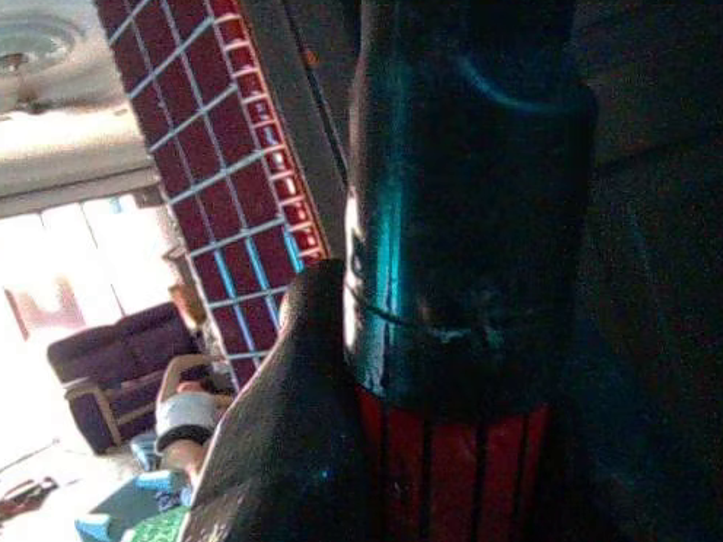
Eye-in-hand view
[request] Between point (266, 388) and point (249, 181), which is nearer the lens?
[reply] Point (266, 388)
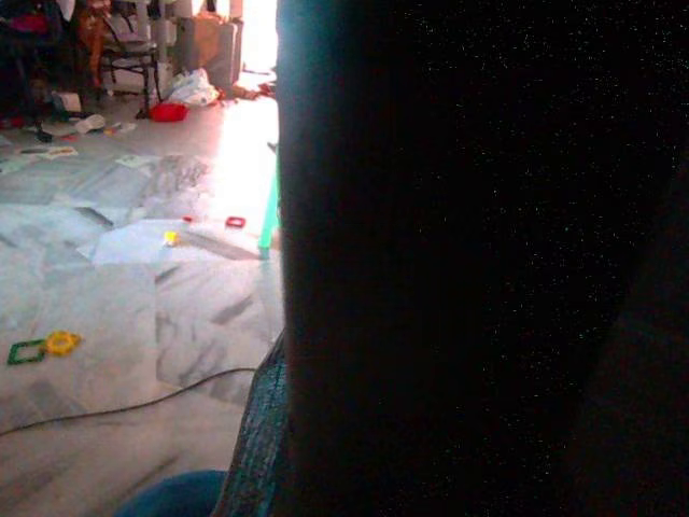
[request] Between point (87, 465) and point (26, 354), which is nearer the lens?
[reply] Point (87, 465)
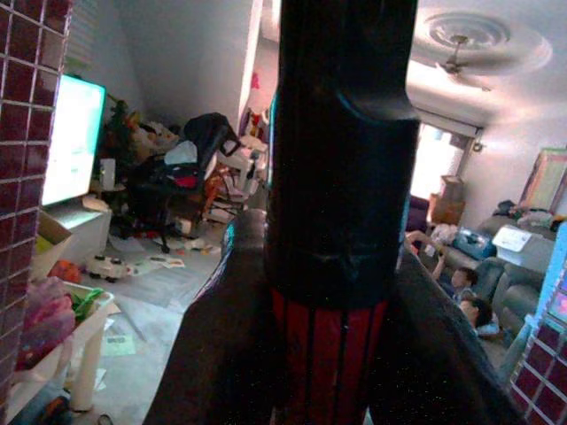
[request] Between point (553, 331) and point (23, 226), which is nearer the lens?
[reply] Point (23, 226)
